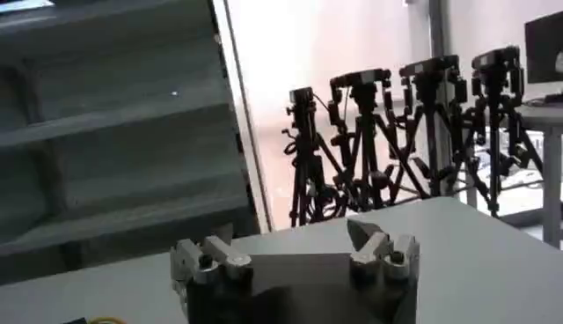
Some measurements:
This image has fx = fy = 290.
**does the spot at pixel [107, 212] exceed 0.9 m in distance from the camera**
yes

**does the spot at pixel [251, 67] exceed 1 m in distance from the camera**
yes

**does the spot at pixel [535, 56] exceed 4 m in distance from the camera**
no

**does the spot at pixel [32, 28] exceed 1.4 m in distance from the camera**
no

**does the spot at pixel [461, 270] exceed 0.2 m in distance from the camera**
yes

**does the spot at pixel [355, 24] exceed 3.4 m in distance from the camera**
no

